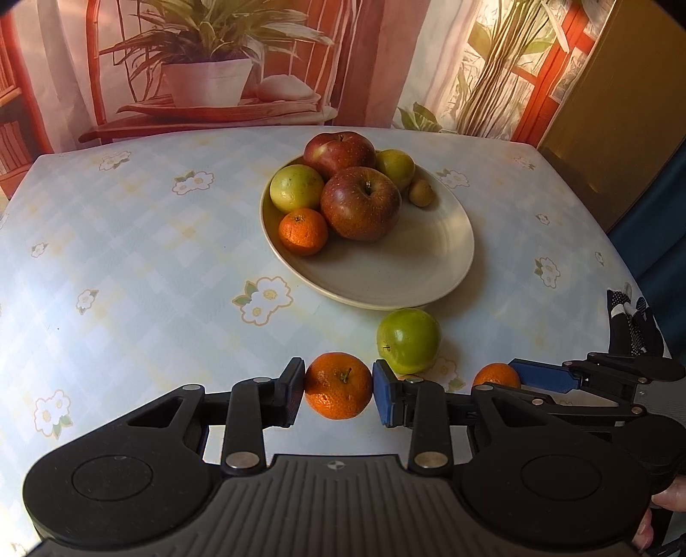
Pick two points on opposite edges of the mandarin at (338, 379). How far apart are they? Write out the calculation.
Real span ~ 3.4 cm
Endpoints: (338, 352), (338, 420)
Span in pixels = 420 - 352 = 68 px
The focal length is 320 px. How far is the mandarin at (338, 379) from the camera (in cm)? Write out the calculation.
Depth = focal length * real span / span in pixels = 320 * 3.4 / 68 = 16.0 cm
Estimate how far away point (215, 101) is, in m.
0.420
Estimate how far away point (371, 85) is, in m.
0.467
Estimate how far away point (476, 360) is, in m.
0.246
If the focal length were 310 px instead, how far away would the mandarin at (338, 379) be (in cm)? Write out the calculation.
Depth = focal length * real span / span in pixels = 310 * 3.4 / 68 = 15.5 cm
